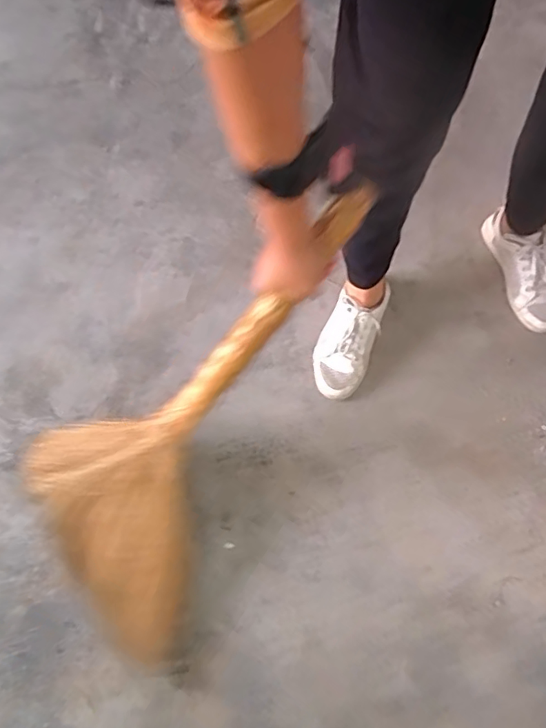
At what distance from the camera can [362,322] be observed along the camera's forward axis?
87.4cm

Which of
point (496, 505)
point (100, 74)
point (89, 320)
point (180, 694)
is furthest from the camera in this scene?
point (100, 74)

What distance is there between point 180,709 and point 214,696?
5.0 cm

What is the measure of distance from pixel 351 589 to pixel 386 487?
0.549 ft

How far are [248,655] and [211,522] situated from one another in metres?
0.201

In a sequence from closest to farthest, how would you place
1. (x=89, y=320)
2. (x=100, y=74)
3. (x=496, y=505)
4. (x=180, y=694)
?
(x=180, y=694)
(x=496, y=505)
(x=89, y=320)
(x=100, y=74)

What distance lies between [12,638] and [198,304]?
61.9 cm

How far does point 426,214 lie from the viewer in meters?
1.025

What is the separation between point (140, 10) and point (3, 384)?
0.907 meters

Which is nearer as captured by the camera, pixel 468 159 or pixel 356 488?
pixel 356 488

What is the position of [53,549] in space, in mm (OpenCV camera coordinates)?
(-344, 292, 805)

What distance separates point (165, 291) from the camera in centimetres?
99.1

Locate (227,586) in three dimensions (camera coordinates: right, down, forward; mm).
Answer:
(-69, 341, 783)

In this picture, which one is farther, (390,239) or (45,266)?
(45,266)

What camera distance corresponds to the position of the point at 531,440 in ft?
2.832

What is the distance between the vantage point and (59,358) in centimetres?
93.6

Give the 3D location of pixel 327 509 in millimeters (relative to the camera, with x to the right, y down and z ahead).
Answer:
(88, 233, 826)

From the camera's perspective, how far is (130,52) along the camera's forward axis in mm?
1196

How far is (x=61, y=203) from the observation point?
3.496ft

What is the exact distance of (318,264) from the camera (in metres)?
0.569

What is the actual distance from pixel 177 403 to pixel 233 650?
0.375 m

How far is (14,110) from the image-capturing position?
3.915ft

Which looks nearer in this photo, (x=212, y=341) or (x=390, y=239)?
(x=390, y=239)
